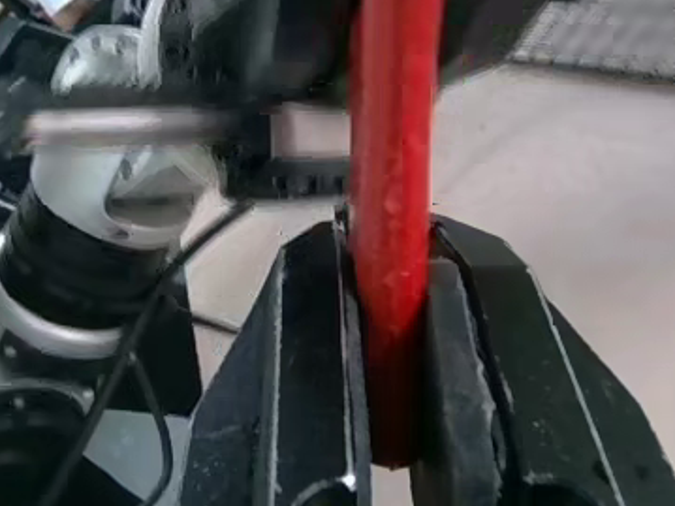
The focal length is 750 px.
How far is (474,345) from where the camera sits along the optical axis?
70mm

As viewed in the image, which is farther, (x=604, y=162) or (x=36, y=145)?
(x=604, y=162)

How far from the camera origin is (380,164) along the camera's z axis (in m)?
0.07

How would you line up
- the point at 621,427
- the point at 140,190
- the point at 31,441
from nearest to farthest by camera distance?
the point at 621,427 < the point at 140,190 < the point at 31,441

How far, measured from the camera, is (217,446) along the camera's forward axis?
2.55 inches

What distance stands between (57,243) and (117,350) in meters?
0.05

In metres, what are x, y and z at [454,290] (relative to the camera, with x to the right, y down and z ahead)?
(0.012, 0.004, 0.075)

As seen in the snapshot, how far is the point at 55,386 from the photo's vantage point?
293 millimetres

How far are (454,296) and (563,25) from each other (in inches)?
10.52

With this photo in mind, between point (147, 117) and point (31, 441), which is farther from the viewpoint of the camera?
point (31, 441)

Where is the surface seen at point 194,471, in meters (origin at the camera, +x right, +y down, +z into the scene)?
(-0.012, 0.018, 0.063)

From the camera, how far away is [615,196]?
0.816ft

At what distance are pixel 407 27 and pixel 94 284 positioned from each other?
0.22m

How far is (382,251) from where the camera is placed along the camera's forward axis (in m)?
0.07

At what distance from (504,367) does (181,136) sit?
0.237ft

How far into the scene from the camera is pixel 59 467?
306 millimetres

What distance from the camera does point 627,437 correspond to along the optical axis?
2.53 inches

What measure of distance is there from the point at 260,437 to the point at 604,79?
254mm

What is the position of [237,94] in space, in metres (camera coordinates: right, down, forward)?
(-0.016, -0.025, 0.115)

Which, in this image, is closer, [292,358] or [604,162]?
[292,358]

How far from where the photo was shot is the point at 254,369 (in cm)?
6.9

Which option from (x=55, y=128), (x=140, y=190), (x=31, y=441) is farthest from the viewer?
(x=31, y=441)
